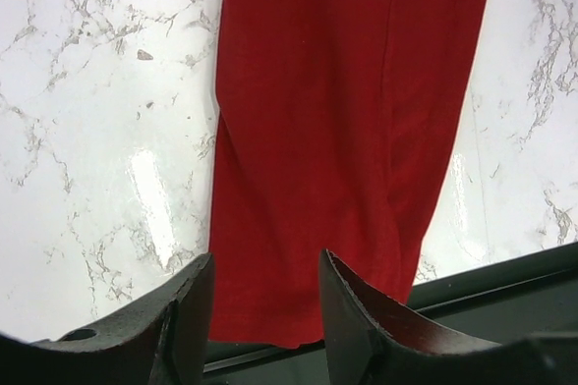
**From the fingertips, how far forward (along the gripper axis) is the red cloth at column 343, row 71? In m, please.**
0.176 m

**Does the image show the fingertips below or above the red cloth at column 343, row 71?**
below

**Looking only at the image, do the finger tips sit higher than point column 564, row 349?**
yes

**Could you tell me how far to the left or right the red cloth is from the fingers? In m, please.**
right by 0.056 m

